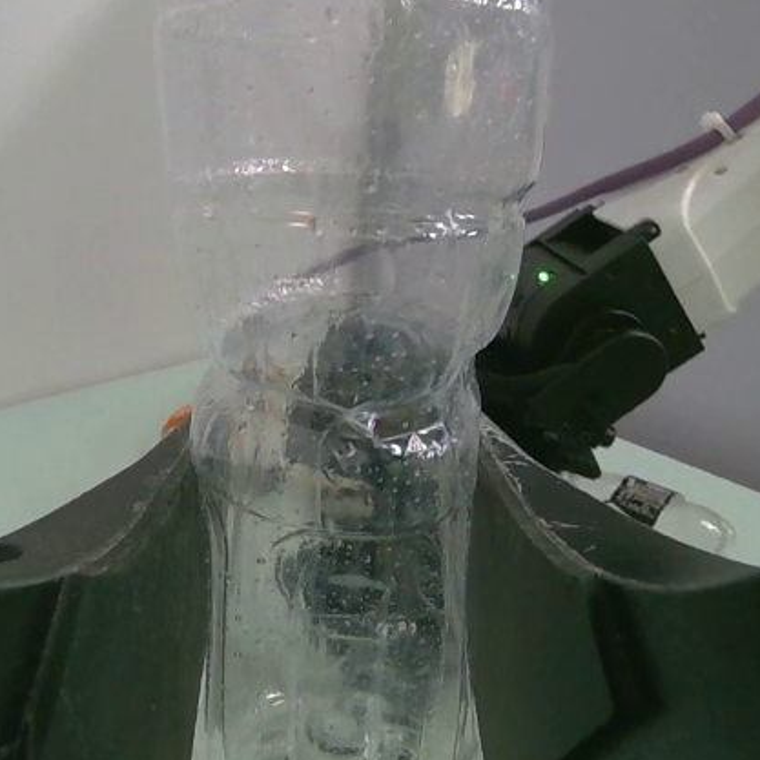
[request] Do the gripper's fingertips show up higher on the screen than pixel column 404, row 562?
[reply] yes
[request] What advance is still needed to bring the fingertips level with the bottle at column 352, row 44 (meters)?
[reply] 0.014 m
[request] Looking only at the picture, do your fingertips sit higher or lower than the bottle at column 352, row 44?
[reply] lower
